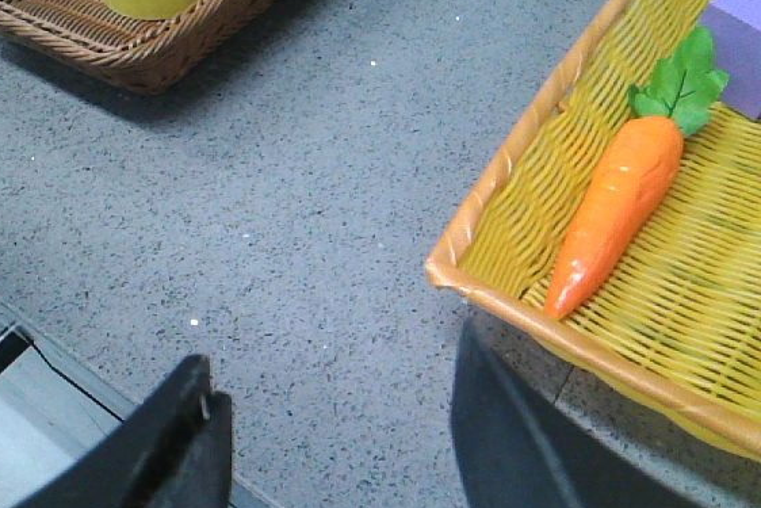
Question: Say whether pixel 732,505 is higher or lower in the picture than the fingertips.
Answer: lower

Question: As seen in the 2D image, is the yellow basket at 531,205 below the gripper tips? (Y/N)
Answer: N

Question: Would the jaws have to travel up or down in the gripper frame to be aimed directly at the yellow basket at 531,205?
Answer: down

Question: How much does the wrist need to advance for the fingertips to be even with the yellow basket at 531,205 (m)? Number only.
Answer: 0.226

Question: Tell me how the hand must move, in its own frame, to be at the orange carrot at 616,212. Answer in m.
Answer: right: 0.146, down: 0.048, forward: 0.226

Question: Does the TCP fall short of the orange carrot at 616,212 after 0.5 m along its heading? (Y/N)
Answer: N

